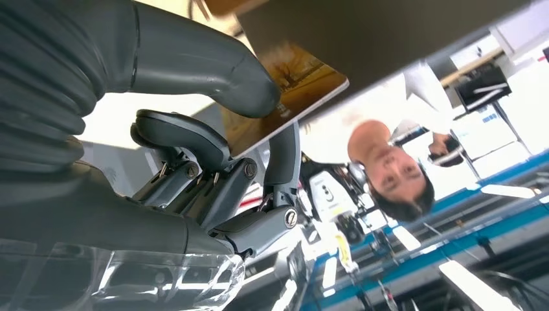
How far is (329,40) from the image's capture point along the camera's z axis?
274 millimetres

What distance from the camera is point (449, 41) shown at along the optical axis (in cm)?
24.3

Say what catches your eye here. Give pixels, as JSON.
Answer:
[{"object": "card", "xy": [291, 91]}]
